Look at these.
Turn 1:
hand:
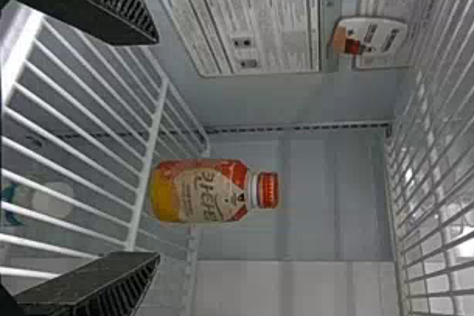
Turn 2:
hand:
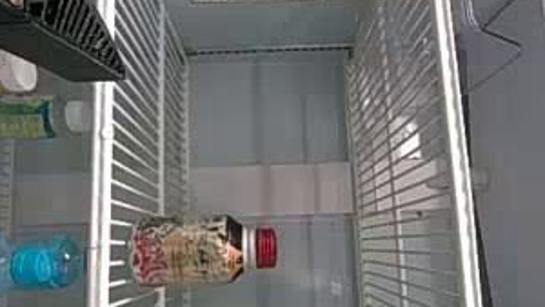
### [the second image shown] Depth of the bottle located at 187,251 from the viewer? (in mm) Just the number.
343

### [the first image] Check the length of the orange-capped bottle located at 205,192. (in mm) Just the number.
131

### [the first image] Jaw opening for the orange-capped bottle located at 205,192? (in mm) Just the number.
63

